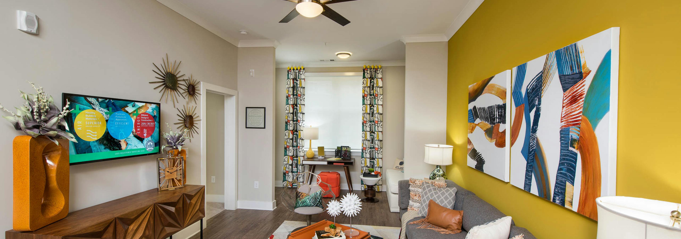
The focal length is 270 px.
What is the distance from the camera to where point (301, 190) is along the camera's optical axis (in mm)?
3092

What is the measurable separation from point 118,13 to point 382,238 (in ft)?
10.4

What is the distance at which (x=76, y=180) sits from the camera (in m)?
2.04

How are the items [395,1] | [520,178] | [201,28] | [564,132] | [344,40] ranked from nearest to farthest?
[564,132] → [520,178] → [395,1] → [201,28] → [344,40]

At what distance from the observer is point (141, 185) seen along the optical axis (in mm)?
2582

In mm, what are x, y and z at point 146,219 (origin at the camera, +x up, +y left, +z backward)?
(-786, 1522, -2152)

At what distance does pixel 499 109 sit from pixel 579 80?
0.89 meters

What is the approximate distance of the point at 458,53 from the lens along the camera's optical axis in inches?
137

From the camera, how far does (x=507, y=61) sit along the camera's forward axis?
2275mm

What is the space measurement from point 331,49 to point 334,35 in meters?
0.79

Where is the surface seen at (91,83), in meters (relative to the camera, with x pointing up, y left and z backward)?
(0.28, 1.95, -2.14)

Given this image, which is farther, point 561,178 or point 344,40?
point 344,40

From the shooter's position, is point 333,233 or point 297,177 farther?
point 297,177

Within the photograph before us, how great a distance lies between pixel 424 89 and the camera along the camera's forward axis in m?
3.95

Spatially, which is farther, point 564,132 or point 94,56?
point 94,56

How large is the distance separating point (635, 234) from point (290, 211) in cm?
399

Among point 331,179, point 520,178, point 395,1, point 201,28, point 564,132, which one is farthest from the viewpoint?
point 331,179

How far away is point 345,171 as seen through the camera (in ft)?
17.3

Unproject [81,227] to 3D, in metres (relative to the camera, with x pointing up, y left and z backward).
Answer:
(-0.67, 1.60, -1.69)

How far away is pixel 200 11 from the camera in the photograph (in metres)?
3.21

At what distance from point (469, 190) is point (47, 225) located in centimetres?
350

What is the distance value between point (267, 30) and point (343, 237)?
9.61 feet

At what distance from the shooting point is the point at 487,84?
2.59 metres
